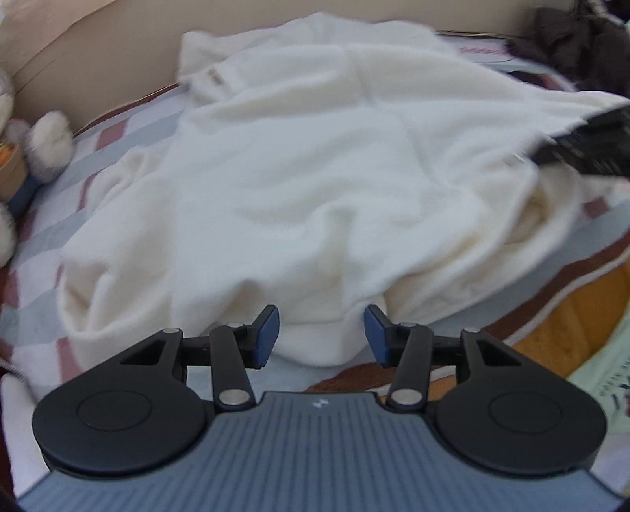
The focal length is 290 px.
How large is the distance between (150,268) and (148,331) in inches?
1.95

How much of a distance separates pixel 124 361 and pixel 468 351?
0.353 ft

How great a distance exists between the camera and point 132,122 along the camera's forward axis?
0.386 m

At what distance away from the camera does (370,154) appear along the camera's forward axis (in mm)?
276

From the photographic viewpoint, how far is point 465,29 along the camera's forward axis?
46.4 centimetres

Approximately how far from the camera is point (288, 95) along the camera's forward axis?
1.043ft

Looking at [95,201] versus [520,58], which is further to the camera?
[520,58]

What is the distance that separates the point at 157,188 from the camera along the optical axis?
22.9 centimetres

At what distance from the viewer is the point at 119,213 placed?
7.92 inches

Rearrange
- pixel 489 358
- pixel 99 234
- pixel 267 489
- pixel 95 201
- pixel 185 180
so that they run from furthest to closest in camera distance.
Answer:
pixel 95 201 > pixel 185 180 > pixel 99 234 > pixel 489 358 > pixel 267 489

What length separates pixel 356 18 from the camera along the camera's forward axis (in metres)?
0.412

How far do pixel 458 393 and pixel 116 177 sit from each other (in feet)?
1.428

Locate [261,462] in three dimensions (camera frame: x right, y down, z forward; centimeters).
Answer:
(-1.1, 3.7, 4.4)

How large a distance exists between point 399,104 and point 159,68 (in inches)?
16.16

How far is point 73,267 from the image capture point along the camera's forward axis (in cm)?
17.4

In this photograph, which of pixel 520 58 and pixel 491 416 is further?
pixel 520 58

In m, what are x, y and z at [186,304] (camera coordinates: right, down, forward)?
(-0.097, 0.031, 0.197)

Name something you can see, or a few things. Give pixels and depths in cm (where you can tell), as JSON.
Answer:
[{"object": "cream fleece zip jacket", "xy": [299, 173], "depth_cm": 26.1}, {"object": "checked sheet", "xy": [43, 221]}]
